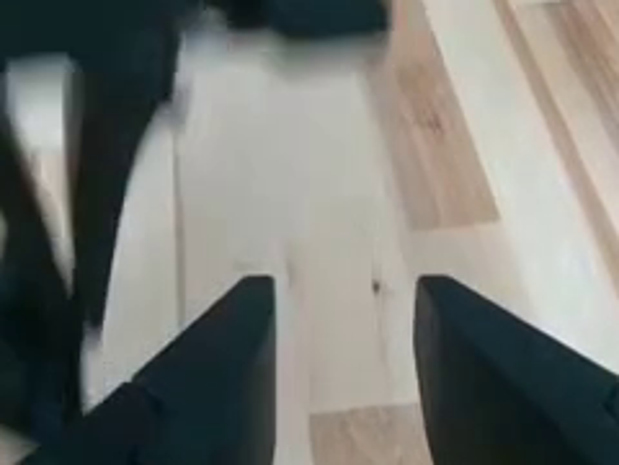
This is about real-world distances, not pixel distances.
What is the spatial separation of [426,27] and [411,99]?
5.5cm

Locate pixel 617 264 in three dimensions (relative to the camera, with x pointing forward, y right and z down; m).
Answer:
(0.333, 0.120, 0.012)

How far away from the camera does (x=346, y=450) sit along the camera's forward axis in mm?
290

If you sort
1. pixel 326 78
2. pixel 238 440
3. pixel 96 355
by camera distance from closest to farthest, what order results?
pixel 238 440 < pixel 96 355 < pixel 326 78

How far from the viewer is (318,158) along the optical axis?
37.2cm

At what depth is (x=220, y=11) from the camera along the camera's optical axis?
0.696 feet

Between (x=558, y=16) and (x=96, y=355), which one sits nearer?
(x=96, y=355)

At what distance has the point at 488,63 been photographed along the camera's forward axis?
407 mm

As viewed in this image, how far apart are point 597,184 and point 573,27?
105 millimetres

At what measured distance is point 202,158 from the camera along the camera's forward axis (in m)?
0.373

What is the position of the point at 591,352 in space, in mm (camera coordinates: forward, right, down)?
(311, 102, 43)

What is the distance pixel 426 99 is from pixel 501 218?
0.247 feet

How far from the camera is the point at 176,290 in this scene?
0.332 meters

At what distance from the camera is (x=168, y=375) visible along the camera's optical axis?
0.076m

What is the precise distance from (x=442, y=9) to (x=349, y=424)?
9.29 inches

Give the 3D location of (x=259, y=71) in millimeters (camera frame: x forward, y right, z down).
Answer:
(409, -25, -80)

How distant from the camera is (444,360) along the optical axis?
94 mm

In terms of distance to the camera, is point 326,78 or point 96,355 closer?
point 96,355

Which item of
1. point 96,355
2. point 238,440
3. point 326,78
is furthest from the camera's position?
point 326,78

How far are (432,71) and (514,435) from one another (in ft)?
1.137

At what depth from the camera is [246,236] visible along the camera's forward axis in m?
0.347

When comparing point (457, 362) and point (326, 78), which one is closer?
point (457, 362)

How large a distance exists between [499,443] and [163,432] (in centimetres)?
3.2
